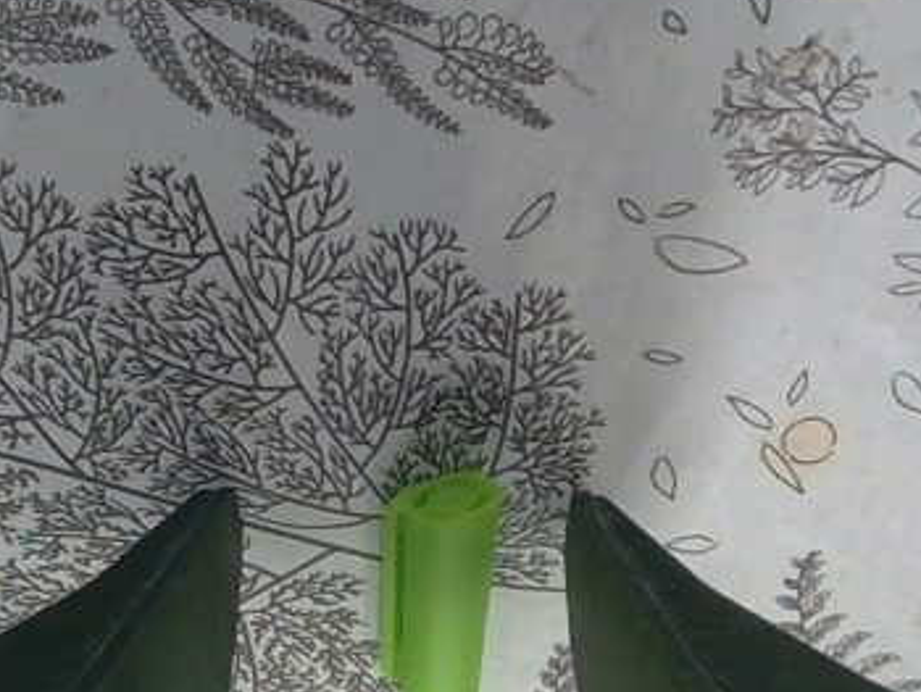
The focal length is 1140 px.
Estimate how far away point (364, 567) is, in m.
0.156
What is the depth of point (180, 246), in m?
0.132
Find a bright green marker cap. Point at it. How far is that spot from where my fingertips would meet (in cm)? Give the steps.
Where the fingertips would meet: at (407, 515), depth ≈ 14.9 cm
Bright green marker cap: at (446, 511), depth ≈ 14.1 cm
Forward = object depth − fingertip depth = 14.1 − 14.9 = -0.8 cm
Right of the fingertips ≈ 0.5 cm
Down from the fingertips ≈ -0.1 cm
Total distance = √(forward² + right² + down²) = √((-0.8)² + 0.5² + (-0.1)²) = 0.9 cm
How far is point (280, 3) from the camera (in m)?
0.119
